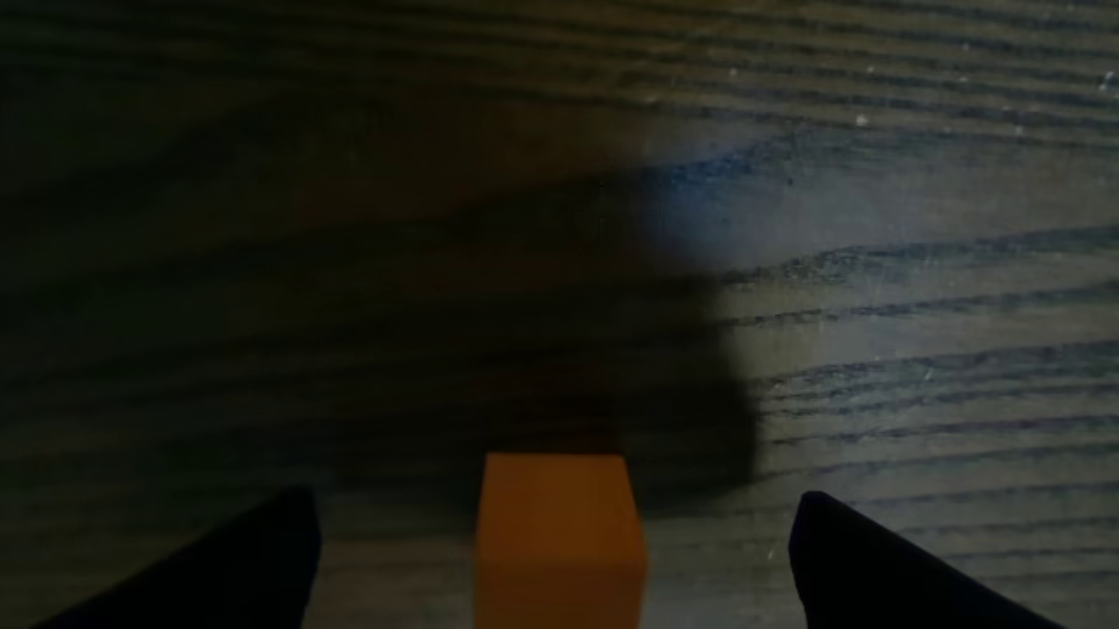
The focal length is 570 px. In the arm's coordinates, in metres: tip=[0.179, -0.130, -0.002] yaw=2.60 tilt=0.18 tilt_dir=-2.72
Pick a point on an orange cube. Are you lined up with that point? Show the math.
Orange cube: at (558, 535)
Where the gripper would land: (548, 525)
Gap right in the picture: about 0.001 m
Gap up in the picture: about 0.004 m
Picture right, in the arm's axes = (cos(yaw), sin(yaw)) = (cos(2.60), sin(2.60)) = (-0.857, 0.516)
Picture up, in the arm's axes = (-sin(yaw), cos(yaw)) = (-0.516, -0.857)
Move = gap right * picture right + gap up * picture up = 0.001 * (-0.857, 0.516) + 0.004 * (-0.516, -0.857) = (-0.003, -0.003) m
New position = tip + move = (0.179, -0.130) + (-0.003, -0.003) = (0.176, -0.133) m
Distance to move = sqrt((-0.003)^2 + (-0.003)^2) = 0.004 m
Lined up (within 0.02 m)? 0.004 < 0.02, so yes
